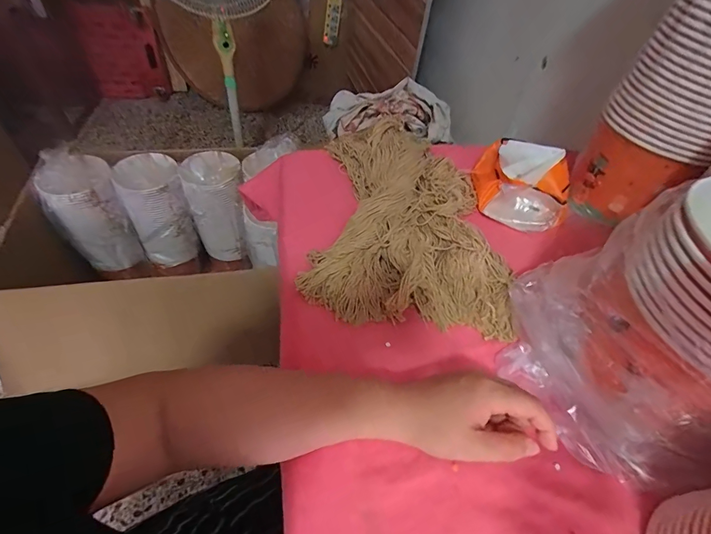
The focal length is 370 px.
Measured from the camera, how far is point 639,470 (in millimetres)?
317

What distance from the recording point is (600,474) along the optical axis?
0.328 meters

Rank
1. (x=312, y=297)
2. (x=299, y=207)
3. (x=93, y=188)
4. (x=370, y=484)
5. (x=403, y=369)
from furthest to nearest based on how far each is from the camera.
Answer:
(x=93, y=188)
(x=299, y=207)
(x=312, y=297)
(x=403, y=369)
(x=370, y=484)

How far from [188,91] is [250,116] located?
0.415 m

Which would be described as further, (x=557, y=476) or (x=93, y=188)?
(x=93, y=188)

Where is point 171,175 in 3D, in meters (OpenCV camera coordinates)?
(-0.508, -0.253, 1.010)

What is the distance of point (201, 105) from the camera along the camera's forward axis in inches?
86.74

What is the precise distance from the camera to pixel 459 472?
31.7 cm

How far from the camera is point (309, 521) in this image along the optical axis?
29.2 cm

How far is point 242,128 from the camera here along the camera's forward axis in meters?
2.124

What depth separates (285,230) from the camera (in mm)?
639

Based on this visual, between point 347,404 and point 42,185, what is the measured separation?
3.314 ft

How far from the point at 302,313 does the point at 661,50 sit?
499 millimetres

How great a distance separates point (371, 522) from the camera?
0.293m

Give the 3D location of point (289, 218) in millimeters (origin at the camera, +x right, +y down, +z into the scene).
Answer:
(-114, -83, 630)

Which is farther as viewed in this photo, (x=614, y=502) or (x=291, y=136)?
(x=291, y=136)

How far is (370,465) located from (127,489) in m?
0.193

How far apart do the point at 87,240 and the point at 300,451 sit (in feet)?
3.458

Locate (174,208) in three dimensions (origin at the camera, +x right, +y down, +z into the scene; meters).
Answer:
(-0.517, -0.166, 1.041)

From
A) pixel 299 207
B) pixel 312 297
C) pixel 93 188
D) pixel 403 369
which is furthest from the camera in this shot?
pixel 93 188

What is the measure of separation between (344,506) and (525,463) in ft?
0.540

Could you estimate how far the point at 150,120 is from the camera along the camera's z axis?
197.6 centimetres

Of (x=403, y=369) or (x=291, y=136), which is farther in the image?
(x=291, y=136)
